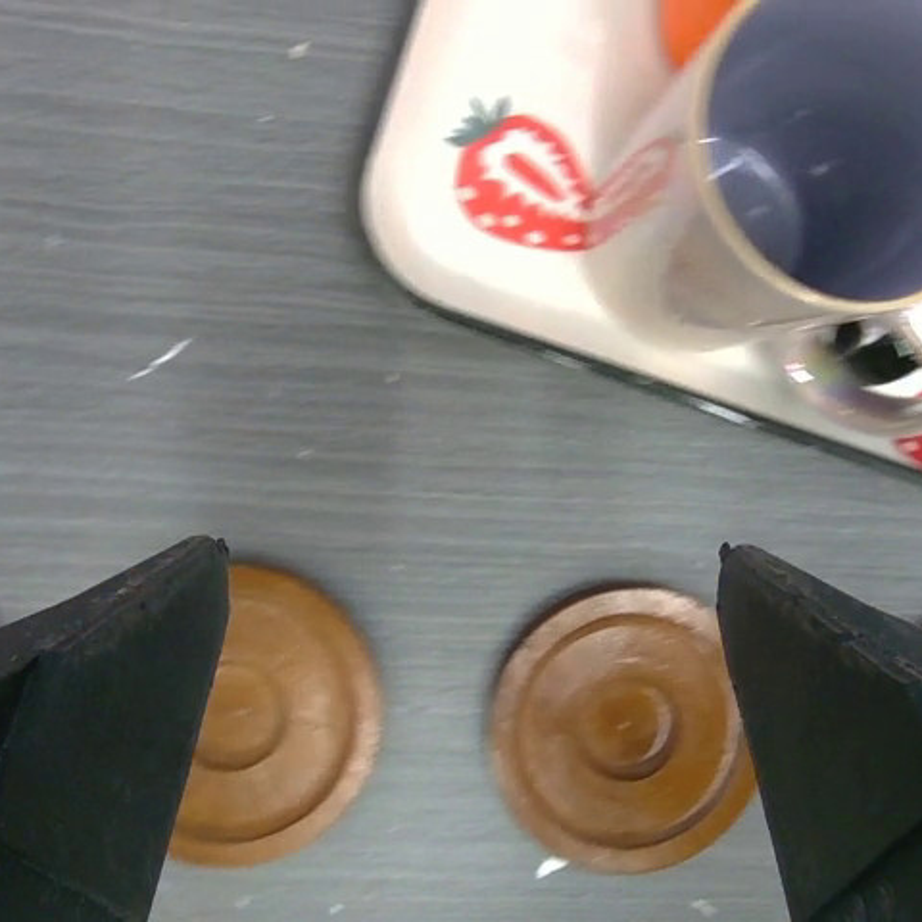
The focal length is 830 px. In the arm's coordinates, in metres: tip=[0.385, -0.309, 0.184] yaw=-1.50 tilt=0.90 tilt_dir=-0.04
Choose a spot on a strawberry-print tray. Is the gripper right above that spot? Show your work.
Strawberry-print tray: pixel (533, 75)
Going straight down, the gripper lands at: (413, 524)
Gap right in the picture ~ 0.042 m
Gap up in the picture ~ 0.167 m
Picture right, in the arm's axes = (cos(yaw), sin(yaw)) = (cos(-1.50), sin(-1.50)) = (0.071, -0.997)
Picture up, in the arm's axes = (-sin(yaw), cos(yaw)) = (0.997, 0.071)
Move = gap right * picture right + gap up * picture up = 0.042 * (0.071, -0.997) + 0.167 * (0.997, 0.071) = (0.169, -0.030) m
New position = tip + move = (0.385, -0.309) + (0.169, -0.030) = (0.554, -0.339) m
Length of the move = sqrt(0.169**2 + (-0.030)**2) = 0.172 m
Lined up (within 0.02 m)? 0.172 >= 0.02, so no
